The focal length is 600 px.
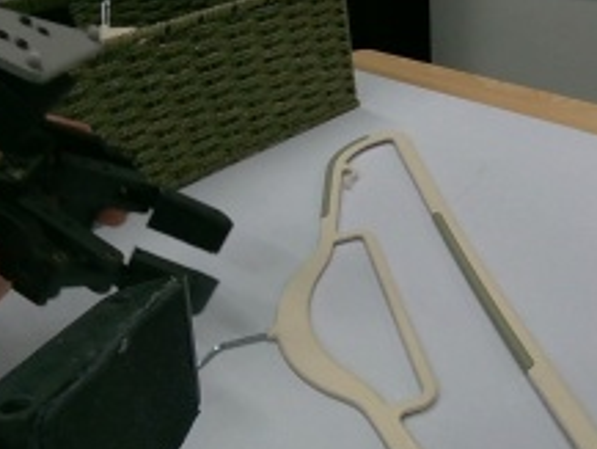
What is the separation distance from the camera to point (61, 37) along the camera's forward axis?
0.984ft

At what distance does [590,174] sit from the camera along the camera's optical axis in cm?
40.4

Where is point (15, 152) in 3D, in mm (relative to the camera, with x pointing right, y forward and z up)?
(-124, 297, 31)

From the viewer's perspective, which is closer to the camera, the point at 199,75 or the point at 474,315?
the point at 474,315

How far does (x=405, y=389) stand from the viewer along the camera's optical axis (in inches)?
11.04

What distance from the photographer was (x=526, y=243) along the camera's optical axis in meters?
0.354

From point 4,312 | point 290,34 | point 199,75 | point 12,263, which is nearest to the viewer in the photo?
point 12,263

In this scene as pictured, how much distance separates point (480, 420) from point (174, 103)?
328mm

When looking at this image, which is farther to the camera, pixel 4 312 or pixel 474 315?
pixel 4 312

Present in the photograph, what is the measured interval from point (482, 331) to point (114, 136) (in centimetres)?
29.7

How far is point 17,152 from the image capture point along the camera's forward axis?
0.298 metres

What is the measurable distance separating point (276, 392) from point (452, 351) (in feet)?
0.297

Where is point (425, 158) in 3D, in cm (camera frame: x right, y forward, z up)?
(10.0, 46.7, 5.2)

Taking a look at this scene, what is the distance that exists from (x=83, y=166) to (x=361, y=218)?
0.178 metres

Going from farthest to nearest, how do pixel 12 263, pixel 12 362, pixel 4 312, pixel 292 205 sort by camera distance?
pixel 292 205, pixel 4 312, pixel 12 362, pixel 12 263

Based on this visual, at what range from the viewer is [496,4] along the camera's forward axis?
1570 millimetres

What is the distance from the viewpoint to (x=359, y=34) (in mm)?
1441

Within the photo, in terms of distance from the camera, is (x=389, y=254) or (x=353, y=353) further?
(x=389, y=254)

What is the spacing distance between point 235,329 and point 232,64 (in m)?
0.233

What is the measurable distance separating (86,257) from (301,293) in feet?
0.412

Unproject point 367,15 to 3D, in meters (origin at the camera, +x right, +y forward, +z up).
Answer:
(0.167, 1.433, 0.492)

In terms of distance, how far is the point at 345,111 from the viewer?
1.858 feet

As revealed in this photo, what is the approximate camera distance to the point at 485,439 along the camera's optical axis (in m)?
0.247
